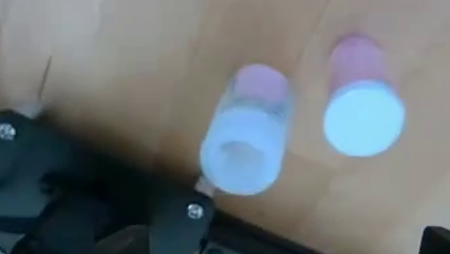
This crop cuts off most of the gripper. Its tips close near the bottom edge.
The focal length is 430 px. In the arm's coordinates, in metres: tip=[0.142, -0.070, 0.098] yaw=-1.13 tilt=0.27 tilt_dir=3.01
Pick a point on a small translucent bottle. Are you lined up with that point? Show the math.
Small translucent bottle: at (243, 147)
Spot straight below the gripper: (302, 80)
Gap right in the image ≈ -0.020 m
Gap up in the image ≈ -0.004 m
Image right, in the arm's axes = (cos(yaw), sin(yaw)) = (cos(-1.13), sin(-1.13)) = (0.427, -0.904)
Image up, in the arm's axes = (-sin(yaw), cos(yaw)) = (0.904, 0.427)
Move = gap right * image right + gap up * image up = -0.020 * (0.427, -0.904) + (-0.004) * (0.904, 0.427) = (-0.012, 0.016) m
Goal = tip + move = (0.142, -0.070) + (-0.012, 0.016) = (0.130, -0.054) m
Length of the move = sqrt((-0.012)^2 + 0.016^2) = 0.02000 m
Lined up (within 0.02 m)? 0.02000 >= 0.02, so no
